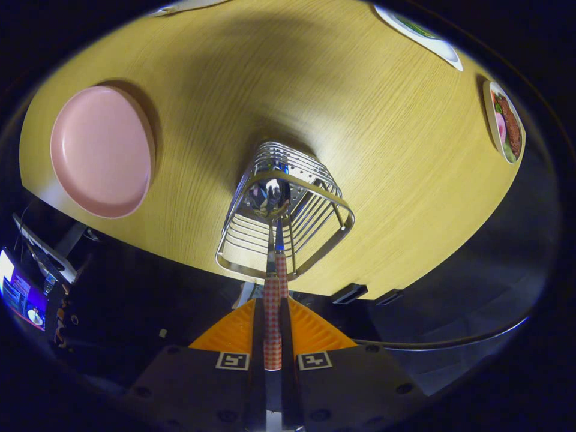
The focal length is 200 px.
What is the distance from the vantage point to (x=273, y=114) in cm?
16.5

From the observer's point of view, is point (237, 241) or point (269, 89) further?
point (237, 241)

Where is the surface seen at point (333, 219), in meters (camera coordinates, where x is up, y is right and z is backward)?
(-0.005, 0.060, -0.254)

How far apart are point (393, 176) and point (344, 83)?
13.5 cm

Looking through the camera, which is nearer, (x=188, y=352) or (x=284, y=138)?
(x=188, y=352)

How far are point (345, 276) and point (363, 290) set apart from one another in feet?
0.256

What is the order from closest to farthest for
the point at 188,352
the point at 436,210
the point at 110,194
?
the point at 188,352, the point at 110,194, the point at 436,210

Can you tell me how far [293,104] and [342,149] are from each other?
0.073 meters

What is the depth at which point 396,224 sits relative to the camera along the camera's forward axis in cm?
26.6

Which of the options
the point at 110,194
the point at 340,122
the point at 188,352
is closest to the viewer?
the point at 188,352

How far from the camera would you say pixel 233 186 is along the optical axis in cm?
21.6

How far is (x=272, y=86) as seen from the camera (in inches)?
5.70

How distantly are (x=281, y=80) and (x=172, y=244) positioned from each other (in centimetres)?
30.1

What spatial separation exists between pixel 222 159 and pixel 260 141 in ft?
0.153

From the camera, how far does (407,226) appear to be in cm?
27.0

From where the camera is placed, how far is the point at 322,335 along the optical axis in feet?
0.269

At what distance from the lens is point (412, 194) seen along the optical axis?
0.230 metres

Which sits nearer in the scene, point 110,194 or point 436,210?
point 110,194

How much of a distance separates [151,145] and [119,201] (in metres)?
0.127

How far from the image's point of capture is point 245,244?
0.918ft

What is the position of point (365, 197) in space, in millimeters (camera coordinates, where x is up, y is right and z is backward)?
(28, 96, -232)

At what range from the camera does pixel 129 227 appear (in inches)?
9.76

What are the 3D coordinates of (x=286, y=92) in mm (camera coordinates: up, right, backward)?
(132, 1, -149)
